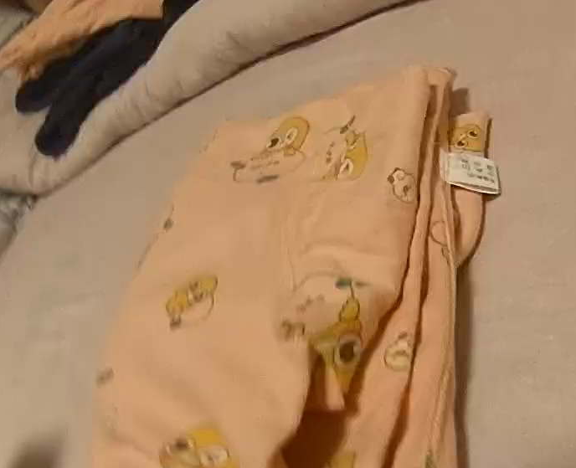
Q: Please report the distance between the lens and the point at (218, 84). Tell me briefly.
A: It's about 0.574 metres away.
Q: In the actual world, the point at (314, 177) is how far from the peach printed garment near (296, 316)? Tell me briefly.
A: It's about 0.078 metres.
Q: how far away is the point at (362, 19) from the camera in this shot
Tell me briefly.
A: About 0.448 metres.
